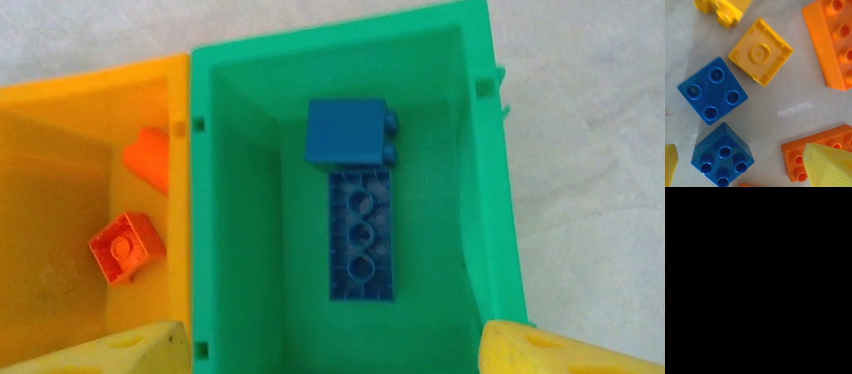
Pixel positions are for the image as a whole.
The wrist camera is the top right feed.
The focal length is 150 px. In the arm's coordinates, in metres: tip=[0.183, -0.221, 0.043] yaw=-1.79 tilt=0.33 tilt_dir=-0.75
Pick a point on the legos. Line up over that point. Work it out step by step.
Legos: at (712, 90)
Spot straight below the gripper: (737, 144)
Error right in the image ≈ -0.015 m
Error up in the image ≈ 0.038 m
Image right, in the arm's axes = (cos(yaw), sin(yaw)) = (cos(-1.79), sin(-1.79)) = (-0.217, -0.976)
Image up, in the arm's axes = (-sin(yaw), cos(yaw)) = (0.976, -0.217)
Move = error right × image right + error up × image up = -0.015 × (-0.217, -0.976) + 0.038 × (0.976, -0.217) = (0.040, 0.006) m
Goal = tip + move = (0.183, -0.221) + (0.040, 0.006) = (0.223, -0.215) m
Length of the move = √(0.040² + 0.006²) = 0.040 m
Lined up before moving (within 0.02 m)? 0.040 ≥ 0.02, so no
